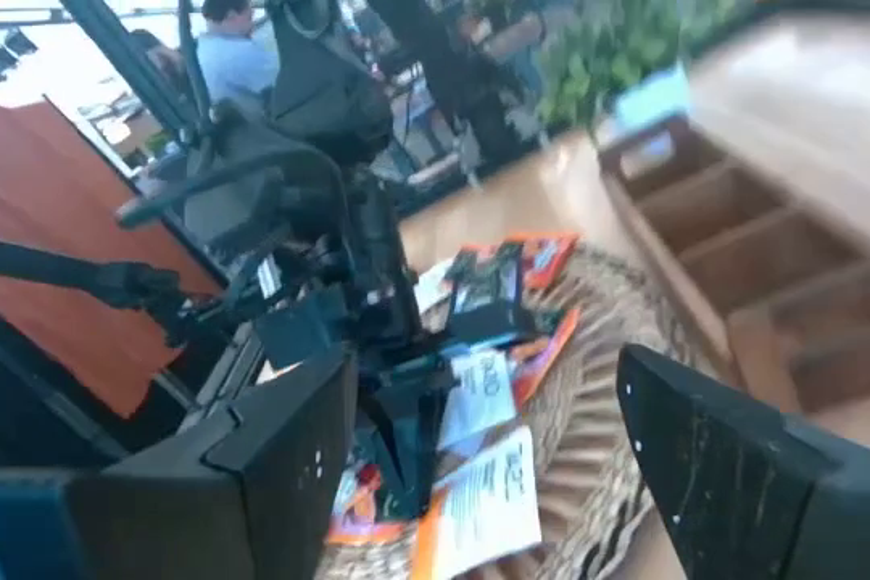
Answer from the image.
(1) Would the hand remain short of the wooden box near (807,306) following a 200 millimeters forward move along its axis?
Solution: no
(2) lateral offset of the wooden box near (807,306) from the gripper fingers?
Solution: right: 129 millimeters
